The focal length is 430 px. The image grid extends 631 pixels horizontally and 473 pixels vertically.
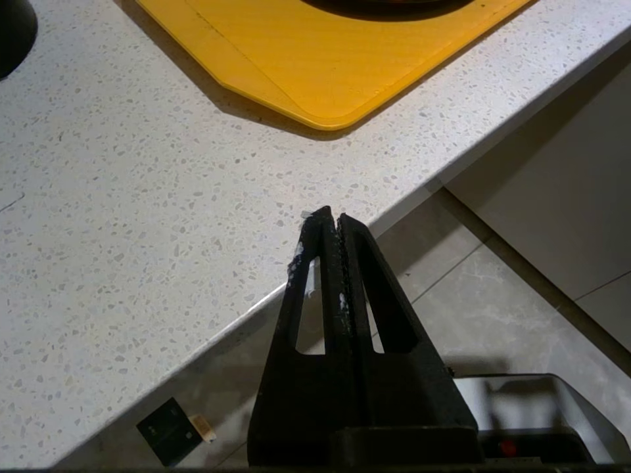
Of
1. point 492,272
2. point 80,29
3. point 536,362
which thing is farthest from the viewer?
point 492,272

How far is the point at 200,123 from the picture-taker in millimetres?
302

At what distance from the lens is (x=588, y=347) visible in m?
1.112

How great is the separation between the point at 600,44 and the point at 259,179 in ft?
0.947

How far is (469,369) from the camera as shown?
3.560ft

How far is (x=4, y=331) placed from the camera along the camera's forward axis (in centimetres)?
23.2

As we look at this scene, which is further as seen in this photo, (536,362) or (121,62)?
(536,362)

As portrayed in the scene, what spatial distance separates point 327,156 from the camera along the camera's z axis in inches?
11.49

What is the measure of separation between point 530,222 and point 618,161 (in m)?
0.281

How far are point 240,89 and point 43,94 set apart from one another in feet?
0.515

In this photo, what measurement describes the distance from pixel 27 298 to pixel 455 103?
307 mm

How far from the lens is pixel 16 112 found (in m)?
0.303

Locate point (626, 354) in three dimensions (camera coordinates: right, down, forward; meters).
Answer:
(0.772, 0.295, 1.099)

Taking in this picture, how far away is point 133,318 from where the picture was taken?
0.239 meters

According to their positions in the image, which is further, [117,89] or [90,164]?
[117,89]

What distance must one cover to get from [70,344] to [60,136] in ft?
0.495

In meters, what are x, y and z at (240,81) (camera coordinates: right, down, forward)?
(-0.050, -0.102, 0.281)

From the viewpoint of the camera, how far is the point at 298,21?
345 mm

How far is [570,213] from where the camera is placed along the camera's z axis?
3.003ft

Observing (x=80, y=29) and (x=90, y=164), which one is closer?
(x=90, y=164)

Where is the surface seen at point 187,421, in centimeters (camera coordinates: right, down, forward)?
(-30.7, 44.3, 100.7)

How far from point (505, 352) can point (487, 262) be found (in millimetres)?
246

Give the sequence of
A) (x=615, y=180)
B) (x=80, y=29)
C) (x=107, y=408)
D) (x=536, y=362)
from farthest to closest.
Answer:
(x=536, y=362) > (x=615, y=180) > (x=80, y=29) > (x=107, y=408)
